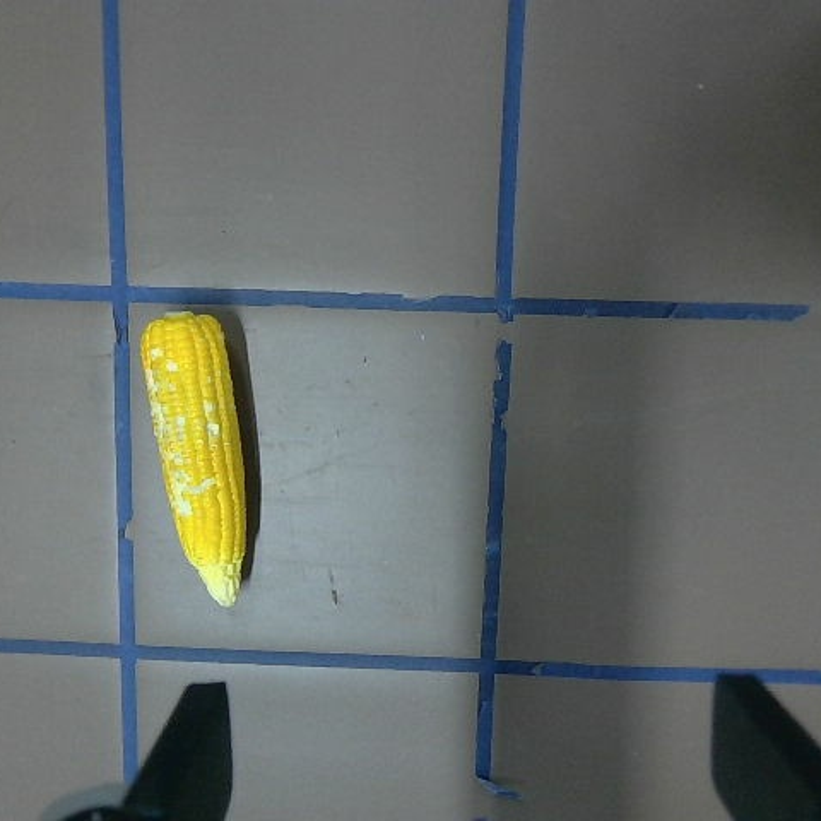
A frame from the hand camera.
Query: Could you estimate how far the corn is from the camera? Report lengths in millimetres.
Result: The corn sits 456 mm from the camera.
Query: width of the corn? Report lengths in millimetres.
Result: The span of the corn from edge to edge is 45 mm.
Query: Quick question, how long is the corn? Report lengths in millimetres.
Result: The length of the corn is about 181 mm.
